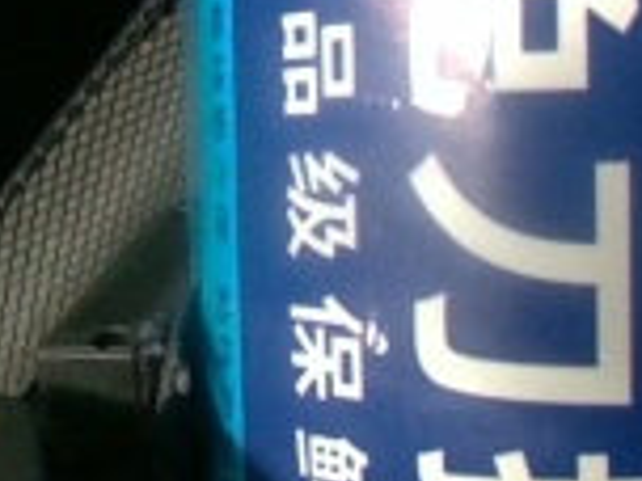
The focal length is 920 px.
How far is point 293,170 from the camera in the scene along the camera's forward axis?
0.060 meters

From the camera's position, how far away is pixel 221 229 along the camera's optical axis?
67 mm

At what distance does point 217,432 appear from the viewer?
71 millimetres

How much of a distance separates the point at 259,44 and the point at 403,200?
0.015 m

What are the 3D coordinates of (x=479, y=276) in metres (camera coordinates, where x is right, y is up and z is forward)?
(0.010, -0.002, 0.056)

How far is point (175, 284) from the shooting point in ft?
0.262

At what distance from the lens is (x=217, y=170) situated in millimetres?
67

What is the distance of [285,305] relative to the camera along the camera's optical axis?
0.063m

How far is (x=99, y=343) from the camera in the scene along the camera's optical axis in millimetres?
74

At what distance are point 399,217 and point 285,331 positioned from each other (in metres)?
0.012

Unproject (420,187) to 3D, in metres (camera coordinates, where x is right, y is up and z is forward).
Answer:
(0.006, 0.003, 0.056)

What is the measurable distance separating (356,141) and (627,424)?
0.025 metres

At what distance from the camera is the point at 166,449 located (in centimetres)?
7.3

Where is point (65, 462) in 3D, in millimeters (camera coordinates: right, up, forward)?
(-19, -17, 74)

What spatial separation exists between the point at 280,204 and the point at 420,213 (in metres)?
0.010

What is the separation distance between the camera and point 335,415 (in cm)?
6.2
